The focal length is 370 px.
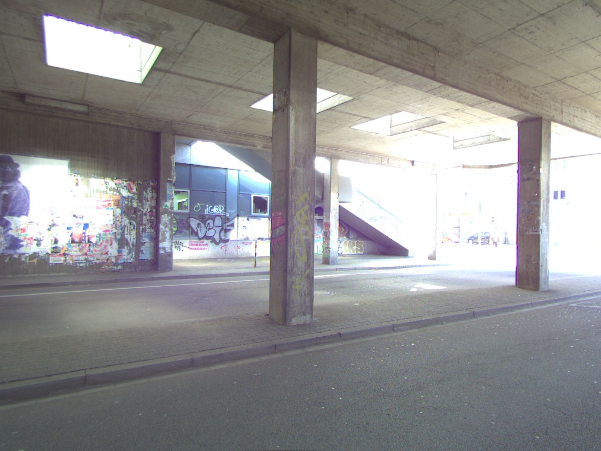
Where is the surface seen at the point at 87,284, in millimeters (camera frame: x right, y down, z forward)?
(-5520, 1460, 9367)

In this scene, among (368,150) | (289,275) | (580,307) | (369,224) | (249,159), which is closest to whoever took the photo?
(289,275)

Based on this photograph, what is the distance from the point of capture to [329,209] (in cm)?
1601

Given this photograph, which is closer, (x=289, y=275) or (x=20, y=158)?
(x=289, y=275)

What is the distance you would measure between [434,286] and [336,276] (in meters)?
2.98

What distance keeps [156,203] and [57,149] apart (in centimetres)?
312

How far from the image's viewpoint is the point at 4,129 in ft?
32.6

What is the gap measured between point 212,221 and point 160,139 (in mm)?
5383

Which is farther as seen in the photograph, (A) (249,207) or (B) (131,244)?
(A) (249,207)

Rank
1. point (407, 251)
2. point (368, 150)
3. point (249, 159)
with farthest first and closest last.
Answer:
point (407, 251) > point (368, 150) > point (249, 159)

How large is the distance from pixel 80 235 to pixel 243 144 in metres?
6.34

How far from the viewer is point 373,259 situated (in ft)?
57.7

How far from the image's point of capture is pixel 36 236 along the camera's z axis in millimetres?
10332

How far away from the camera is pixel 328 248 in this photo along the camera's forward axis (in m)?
16.0

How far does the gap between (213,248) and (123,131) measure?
267 inches

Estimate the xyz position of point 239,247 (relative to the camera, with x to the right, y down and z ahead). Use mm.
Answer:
(-2958, 1005, 17606)

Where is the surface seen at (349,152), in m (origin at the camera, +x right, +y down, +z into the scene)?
(2.19, -3.11, 16.59)

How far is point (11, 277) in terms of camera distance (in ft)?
31.1

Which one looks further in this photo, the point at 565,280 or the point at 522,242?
the point at 565,280

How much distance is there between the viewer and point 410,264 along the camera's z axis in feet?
56.3

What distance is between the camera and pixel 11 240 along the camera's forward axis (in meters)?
10.0

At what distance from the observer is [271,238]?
5.50 metres

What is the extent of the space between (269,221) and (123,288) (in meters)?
5.13
